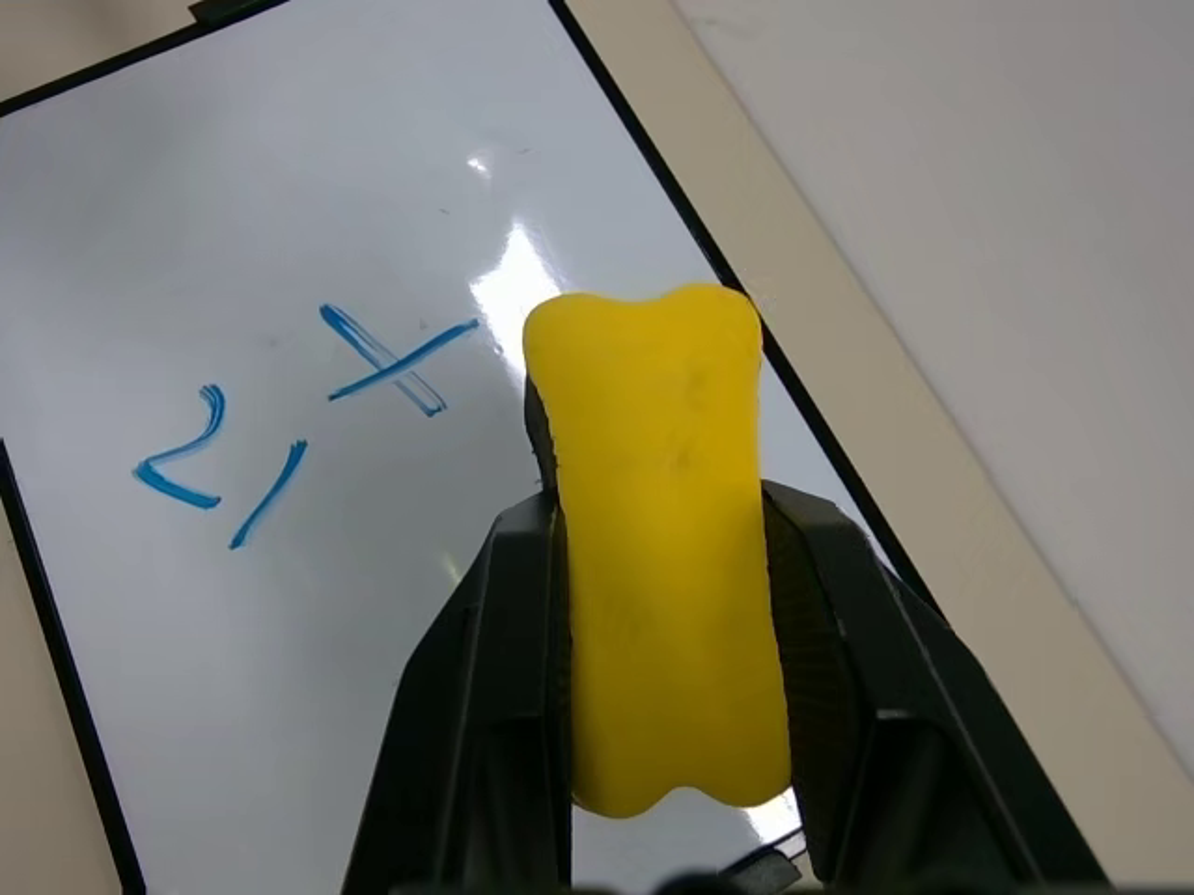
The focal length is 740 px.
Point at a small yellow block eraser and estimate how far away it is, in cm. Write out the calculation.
Position in the image: (657, 562)
Endpoints: (639, 300), (683, 785)
Size in the image = √((683 − 639)² + (785 − 300)²) = 487 px
Physical size ≈ 5.8 cm
Depth = focal length × physical size / size in the image = 740 × 5.8 / 487 = 8.8 cm
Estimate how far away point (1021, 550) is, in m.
0.19
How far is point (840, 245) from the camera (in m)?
0.21
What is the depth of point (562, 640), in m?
0.07
